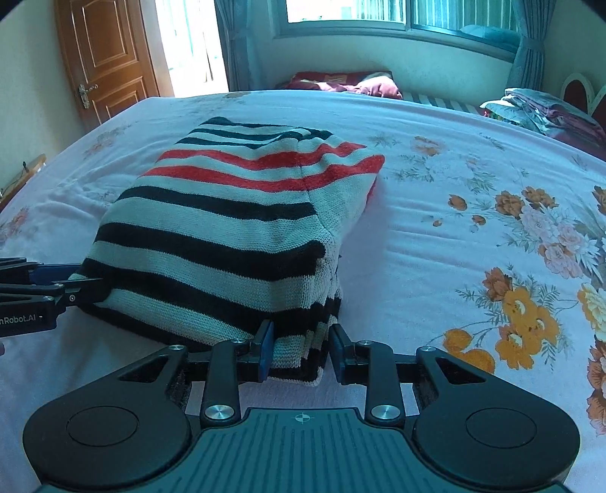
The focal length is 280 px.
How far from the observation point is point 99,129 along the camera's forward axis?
0.501 meters

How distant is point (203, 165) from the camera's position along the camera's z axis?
23.9 cm

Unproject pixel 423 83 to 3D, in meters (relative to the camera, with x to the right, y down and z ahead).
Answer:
(0.774, -1.149, 1.442)

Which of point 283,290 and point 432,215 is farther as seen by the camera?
point 432,215

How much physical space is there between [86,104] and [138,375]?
228.4 cm

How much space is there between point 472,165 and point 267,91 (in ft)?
1.520

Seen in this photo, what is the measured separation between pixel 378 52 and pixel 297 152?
175.0 cm

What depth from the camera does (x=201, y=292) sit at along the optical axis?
0.161m

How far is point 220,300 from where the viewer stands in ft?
0.521

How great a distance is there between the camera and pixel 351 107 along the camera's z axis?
44.5cm

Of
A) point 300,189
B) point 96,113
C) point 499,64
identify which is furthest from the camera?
point 96,113

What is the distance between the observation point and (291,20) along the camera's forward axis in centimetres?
140.7

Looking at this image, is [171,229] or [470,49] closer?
[171,229]

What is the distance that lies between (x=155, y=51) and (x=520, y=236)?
279.0 centimetres

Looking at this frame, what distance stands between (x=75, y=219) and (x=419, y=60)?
6.323 feet

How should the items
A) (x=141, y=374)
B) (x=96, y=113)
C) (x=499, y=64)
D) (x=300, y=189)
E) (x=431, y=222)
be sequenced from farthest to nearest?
(x=96, y=113) → (x=499, y=64) → (x=431, y=222) → (x=300, y=189) → (x=141, y=374)

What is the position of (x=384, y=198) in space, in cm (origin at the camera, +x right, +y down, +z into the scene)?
(7.9, -6.2, 26.4)

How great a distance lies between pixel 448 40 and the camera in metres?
1.194

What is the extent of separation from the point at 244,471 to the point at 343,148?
0.888 feet

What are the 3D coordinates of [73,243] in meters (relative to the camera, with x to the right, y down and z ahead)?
(-0.271, -0.022, 0.251)

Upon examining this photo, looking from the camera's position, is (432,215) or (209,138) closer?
(432,215)

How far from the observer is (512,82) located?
116.1cm

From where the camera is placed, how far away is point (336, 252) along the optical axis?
0.169 meters
